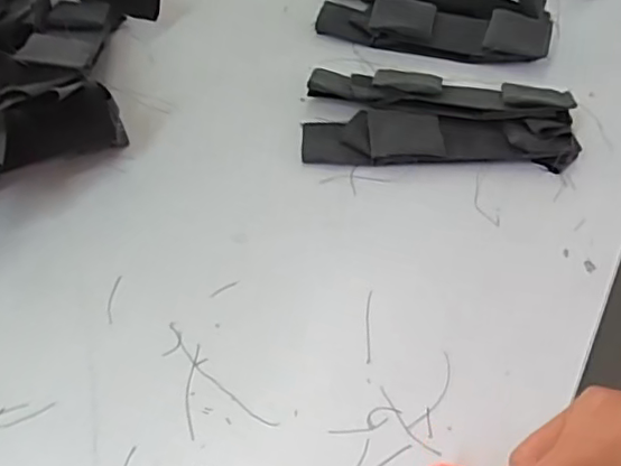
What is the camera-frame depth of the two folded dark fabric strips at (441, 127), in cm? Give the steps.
Edge pixels: (301, 125), (574, 134)
Actual size across the view ≈ 20.0 cm
Size in pixels = √((574 - 301)² + (134 - 125)²) = 273 px
Focal length ≈ 650 px
Distance from the camera = focal length × actual size / size in pixels = 650 × 20.0 / 273 = 47.6 cm
